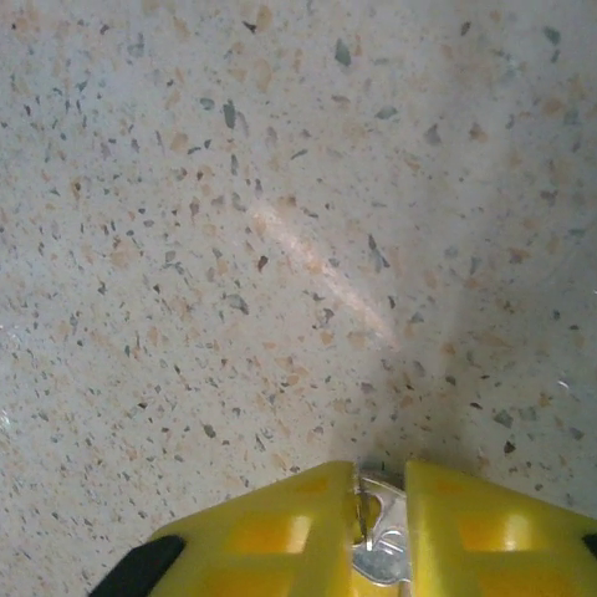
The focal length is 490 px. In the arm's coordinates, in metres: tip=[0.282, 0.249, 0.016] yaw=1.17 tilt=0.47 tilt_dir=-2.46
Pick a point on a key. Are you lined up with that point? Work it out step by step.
Key: at (379, 555)
Where the gripper would land: (393, 465)
Error right in the image ~ -0.003 m
Error up in the image ~ -0.023 m
Image right, in the arm's axes = (cos(yaw), sin(yaw)) = (cos(1.17), sin(1.17)) = (0.390, 0.921)
Image up, in the arm's axes = (-sin(yaw), cos(yaw)) = (-0.921, 0.390)
Move = error right * image right + error up * image up = -0.003 * (0.390, 0.921) + (-0.023) * (-0.921, 0.390) = (0.020, -0.012) m
New position = tip + move = (0.282, 0.249) + (0.020, -0.012) = (0.302, 0.237) m
Distance to move = sqrt(0.020**2 + (-0.012)**2) = 0.023 m
Lined up (within 0.02 m)? 0.023 >= 0.02, so no
